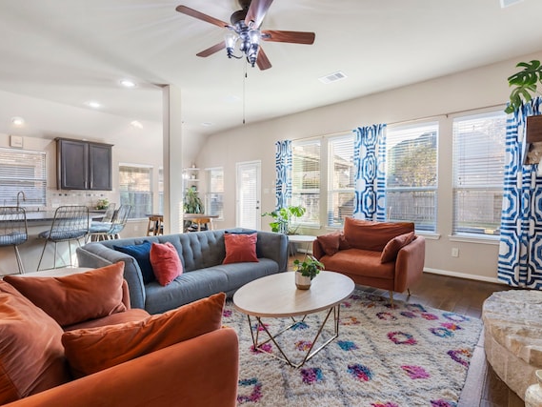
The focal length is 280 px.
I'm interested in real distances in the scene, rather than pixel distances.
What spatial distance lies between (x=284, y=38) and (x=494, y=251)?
367 centimetres

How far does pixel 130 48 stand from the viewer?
10.9 ft

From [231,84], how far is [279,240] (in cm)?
254

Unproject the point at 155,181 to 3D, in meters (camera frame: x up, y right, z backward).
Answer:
(0.57, -3.00, -7.42)

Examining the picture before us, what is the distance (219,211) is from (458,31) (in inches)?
240

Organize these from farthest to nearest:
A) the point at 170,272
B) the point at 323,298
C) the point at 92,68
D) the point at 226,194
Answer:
the point at 226,194, the point at 92,68, the point at 170,272, the point at 323,298

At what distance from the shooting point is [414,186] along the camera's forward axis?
169 inches

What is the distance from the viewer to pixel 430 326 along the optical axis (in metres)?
2.41

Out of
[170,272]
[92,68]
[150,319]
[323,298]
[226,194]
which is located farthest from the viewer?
[226,194]

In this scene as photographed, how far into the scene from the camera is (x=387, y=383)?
67.4 inches

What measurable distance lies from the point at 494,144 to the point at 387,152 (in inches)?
55.3

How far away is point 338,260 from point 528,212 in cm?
232

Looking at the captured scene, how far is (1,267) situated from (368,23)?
5.39 meters

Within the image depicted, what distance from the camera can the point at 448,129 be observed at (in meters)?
3.92

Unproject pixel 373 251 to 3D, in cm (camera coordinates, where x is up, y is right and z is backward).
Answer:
(-60, 131, -351)

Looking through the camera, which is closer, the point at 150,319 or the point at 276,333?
the point at 150,319

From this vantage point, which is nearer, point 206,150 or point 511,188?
point 511,188

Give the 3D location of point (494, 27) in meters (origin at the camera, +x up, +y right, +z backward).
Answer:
(1.79, 2.28, -2.78)

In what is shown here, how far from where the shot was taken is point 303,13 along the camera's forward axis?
266 centimetres

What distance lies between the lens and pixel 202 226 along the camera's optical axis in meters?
7.14

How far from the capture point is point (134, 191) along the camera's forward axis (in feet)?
23.3

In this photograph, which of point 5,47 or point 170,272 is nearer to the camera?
point 170,272

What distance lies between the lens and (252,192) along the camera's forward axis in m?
6.71
